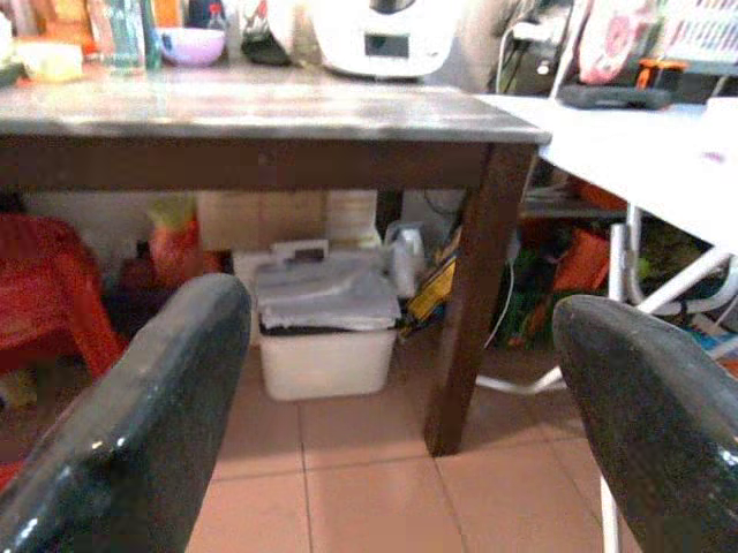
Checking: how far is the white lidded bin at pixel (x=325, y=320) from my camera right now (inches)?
37.9
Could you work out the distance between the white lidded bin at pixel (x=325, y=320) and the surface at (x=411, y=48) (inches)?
22.0
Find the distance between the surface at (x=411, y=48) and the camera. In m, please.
0.890
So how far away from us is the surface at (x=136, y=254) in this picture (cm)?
117.1
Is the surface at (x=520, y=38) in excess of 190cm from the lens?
No
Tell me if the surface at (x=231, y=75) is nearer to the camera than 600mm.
No
